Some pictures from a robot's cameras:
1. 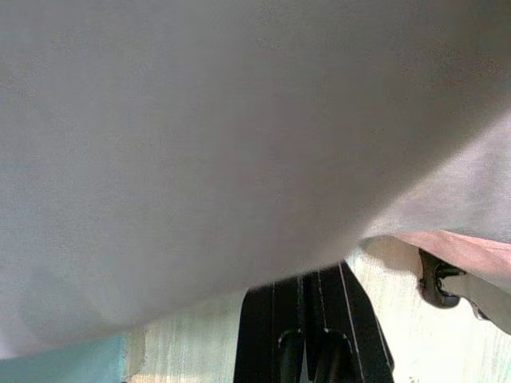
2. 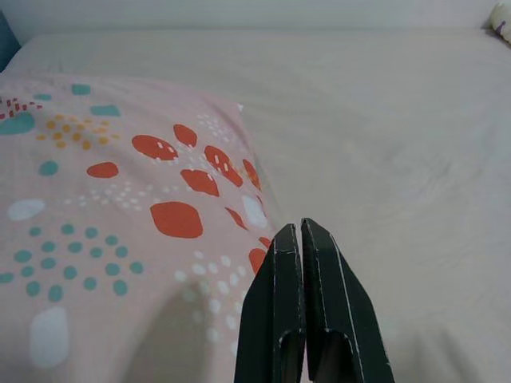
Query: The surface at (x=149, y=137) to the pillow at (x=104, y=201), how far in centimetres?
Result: 8.6 cm
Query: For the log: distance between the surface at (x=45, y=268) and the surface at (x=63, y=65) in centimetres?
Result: Roughly 59.2 cm in a straight line.
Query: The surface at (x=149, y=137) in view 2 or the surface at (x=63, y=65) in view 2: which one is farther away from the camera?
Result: The surface at (x=63, y=65) in view 2 is the farther one.
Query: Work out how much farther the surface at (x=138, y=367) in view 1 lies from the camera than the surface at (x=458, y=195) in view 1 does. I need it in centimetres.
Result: Roughly 54.3 cm farther from the camera.
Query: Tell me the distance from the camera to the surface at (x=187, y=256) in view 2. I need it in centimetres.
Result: Maybe 18.5 cm.
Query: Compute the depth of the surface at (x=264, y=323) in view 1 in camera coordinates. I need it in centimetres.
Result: The camera is 6.7 cm from the surface at (x=264, y=323) in view 1.
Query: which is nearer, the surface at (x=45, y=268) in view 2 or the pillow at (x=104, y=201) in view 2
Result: The surface at (x=45, y=268) in view 2 is nearer.
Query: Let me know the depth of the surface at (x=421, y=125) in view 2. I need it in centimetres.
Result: I'd say 57.7 cm.
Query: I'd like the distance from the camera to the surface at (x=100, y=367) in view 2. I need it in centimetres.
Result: Estimated at 13.7 cm.
